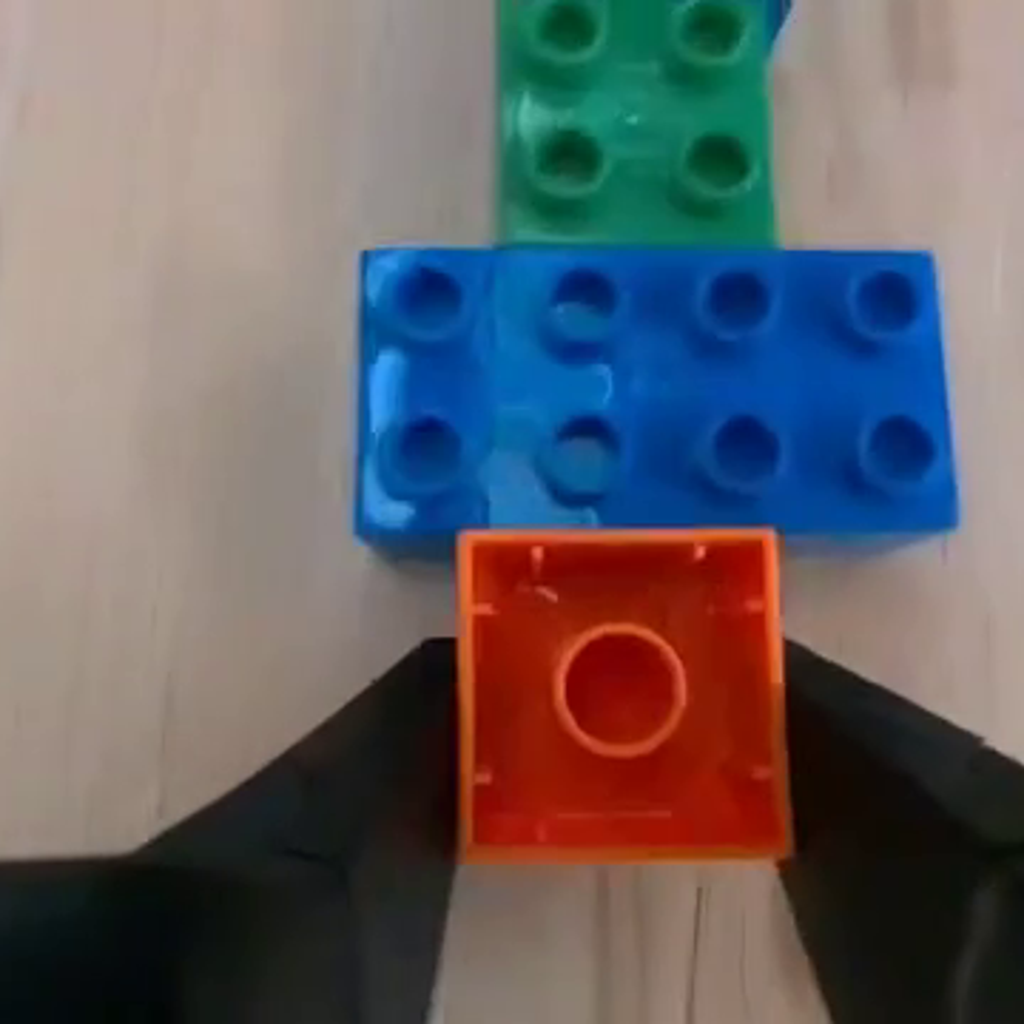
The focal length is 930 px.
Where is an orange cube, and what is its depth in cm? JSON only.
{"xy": [621, 630], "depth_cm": 8.9}
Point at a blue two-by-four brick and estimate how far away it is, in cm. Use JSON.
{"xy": [610, 385], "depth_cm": 9.6}
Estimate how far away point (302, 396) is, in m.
0.116
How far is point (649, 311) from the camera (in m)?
0.097
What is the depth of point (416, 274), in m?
0.097
